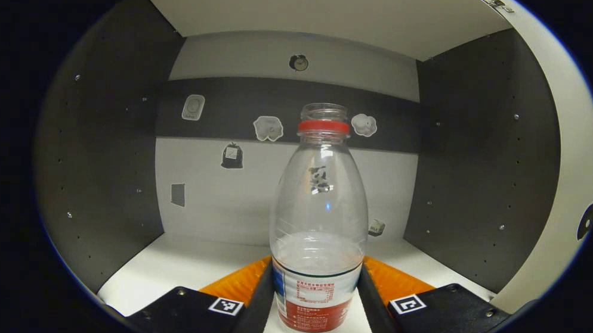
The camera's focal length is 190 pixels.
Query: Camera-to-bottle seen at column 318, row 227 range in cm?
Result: 9.1
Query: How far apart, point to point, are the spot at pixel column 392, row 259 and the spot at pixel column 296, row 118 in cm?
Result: 32.3
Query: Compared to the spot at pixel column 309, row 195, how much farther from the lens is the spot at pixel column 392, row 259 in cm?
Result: 17.7
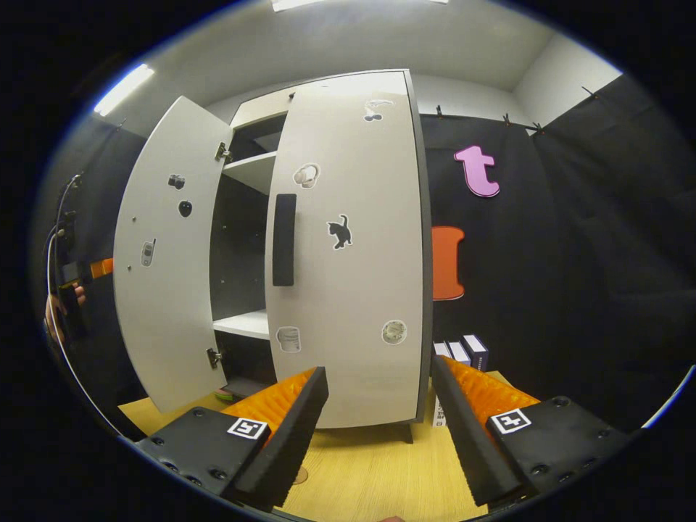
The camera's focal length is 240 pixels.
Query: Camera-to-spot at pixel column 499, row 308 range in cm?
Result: 77.6
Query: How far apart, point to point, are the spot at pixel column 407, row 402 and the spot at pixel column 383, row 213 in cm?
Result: 43.2
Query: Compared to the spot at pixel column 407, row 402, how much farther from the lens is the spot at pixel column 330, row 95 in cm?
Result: 7.8
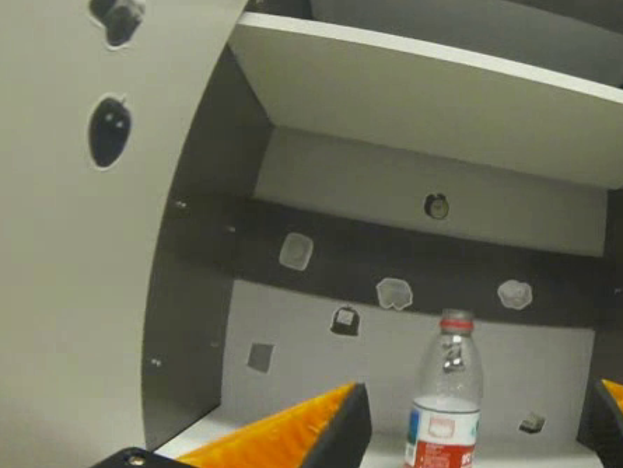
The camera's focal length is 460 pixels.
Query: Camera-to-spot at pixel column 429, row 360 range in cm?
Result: 36.3
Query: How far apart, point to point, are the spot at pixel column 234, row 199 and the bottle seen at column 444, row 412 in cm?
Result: 33.7
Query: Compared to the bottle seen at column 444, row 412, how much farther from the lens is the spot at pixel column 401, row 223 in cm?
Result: 22.3
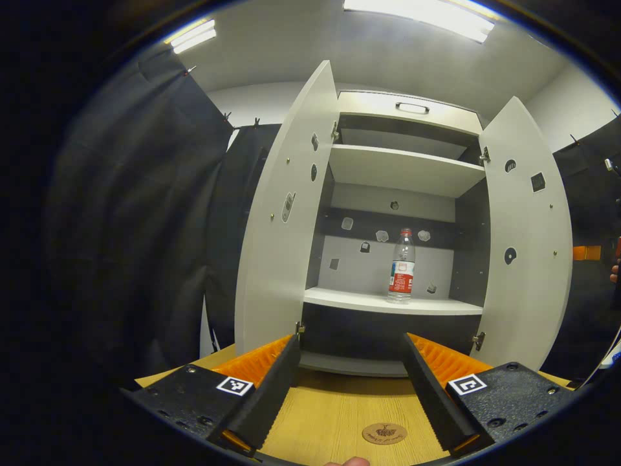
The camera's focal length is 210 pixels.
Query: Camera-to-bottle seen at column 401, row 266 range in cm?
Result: 48.5
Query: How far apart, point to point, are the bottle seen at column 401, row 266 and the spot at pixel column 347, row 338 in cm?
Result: 36.2
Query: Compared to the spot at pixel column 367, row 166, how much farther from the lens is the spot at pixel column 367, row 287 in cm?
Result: 9.3
